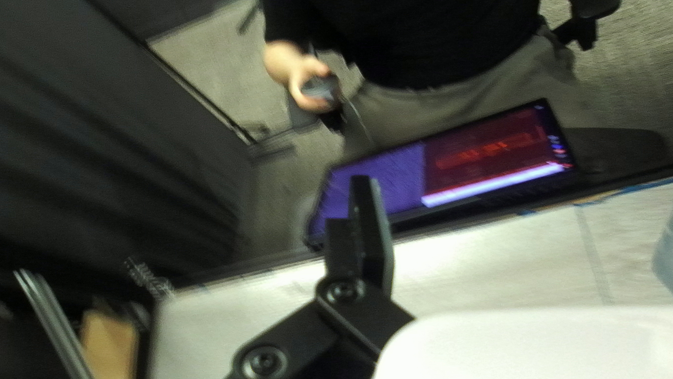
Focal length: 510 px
From where the picture was taken, the spot at (186, 35) is about 93.7 in away.
By my estimate, the spot at (377, 299) is 4.1 in from the camera.
Out of the spot at (560, 274) and the spot at (223, 210), closest to the camera is the spot at (560, 274).
